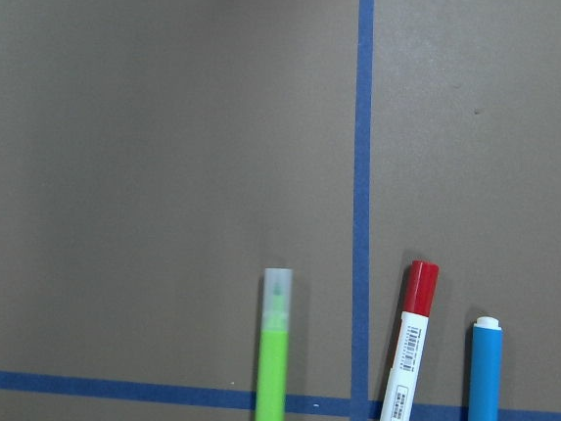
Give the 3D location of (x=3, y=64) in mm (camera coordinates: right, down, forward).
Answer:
(-186, -99, 298)

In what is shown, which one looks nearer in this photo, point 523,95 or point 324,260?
point 324,260

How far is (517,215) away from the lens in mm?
286

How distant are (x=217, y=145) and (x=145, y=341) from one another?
128mm

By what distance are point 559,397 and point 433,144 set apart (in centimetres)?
16.7

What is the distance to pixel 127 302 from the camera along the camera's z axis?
273 millimetres

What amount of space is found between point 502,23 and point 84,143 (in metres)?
0.293

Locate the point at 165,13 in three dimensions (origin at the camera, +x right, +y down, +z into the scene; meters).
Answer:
(-0.079, -0.136, 0.306)

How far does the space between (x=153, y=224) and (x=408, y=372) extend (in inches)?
6.84

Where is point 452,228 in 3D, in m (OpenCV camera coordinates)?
(0.108, 0.011, 0.284)

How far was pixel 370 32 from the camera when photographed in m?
0.306

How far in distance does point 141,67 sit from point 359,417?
25.9cm

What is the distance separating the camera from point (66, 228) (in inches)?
11.01

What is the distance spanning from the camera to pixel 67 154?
0.945 ft

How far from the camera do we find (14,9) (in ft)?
1.001

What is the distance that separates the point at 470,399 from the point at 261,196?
16.9 cm

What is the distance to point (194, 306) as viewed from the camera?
0.273 m

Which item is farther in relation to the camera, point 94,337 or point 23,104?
point 23,104

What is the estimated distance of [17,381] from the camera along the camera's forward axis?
0.264 m

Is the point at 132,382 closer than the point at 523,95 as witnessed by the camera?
Yes

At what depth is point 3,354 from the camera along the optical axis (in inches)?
10.48
